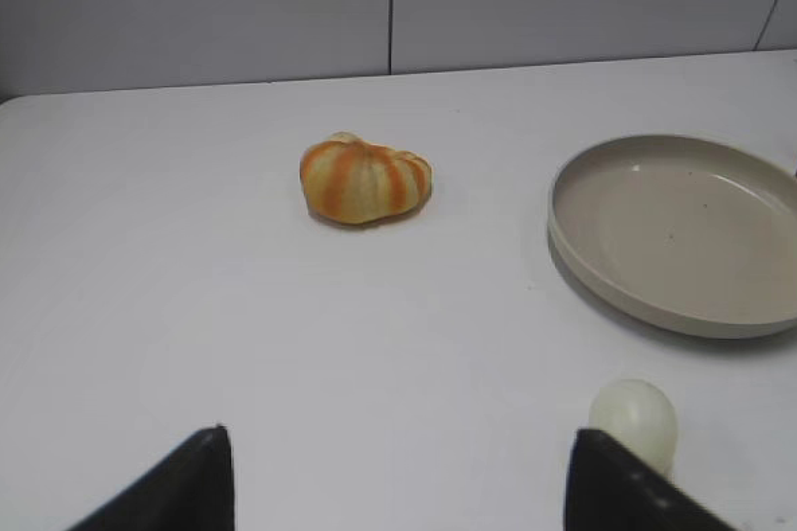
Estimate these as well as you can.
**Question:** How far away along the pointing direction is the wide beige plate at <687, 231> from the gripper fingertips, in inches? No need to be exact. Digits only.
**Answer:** 14

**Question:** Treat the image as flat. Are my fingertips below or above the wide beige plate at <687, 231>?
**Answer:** below

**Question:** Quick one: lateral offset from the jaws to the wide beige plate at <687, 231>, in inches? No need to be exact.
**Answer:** 8 right

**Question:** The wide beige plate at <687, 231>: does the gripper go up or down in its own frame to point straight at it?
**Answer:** down

